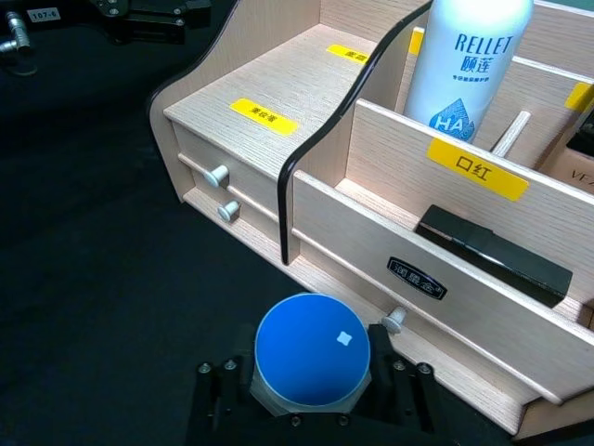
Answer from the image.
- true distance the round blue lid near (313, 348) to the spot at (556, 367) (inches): 4.1
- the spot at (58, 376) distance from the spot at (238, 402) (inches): 6.0
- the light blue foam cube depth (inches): can't see any light blue foam cube
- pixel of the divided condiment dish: can't see any divided condiment dish
